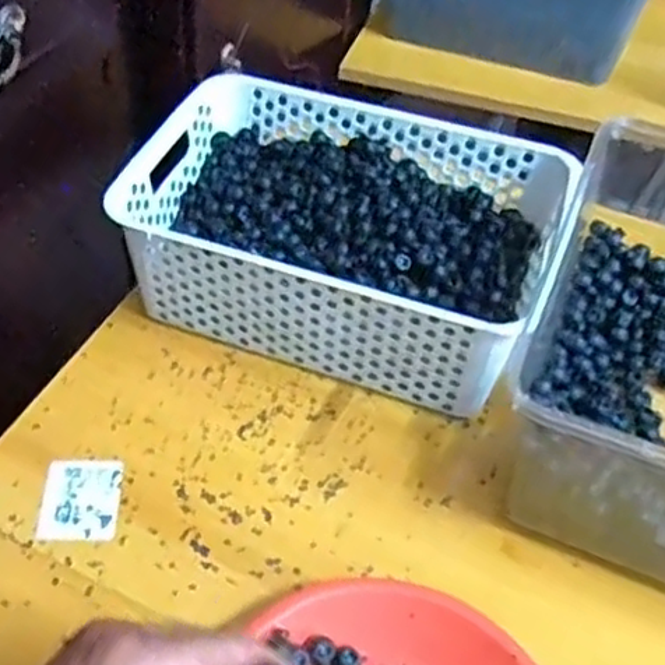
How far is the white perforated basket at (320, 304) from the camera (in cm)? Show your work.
Opposite edges: (129, 161), (541, 293)
Physical size ≈ 33.8 cm
Size in pixels = √((541 - 129)² + (293 - 161)²) = 433 px
Focal length ≈ 850 px
Distance = focal length × physical size / size in pixels = 850 × 33.8 / 433 = 66.4 cm
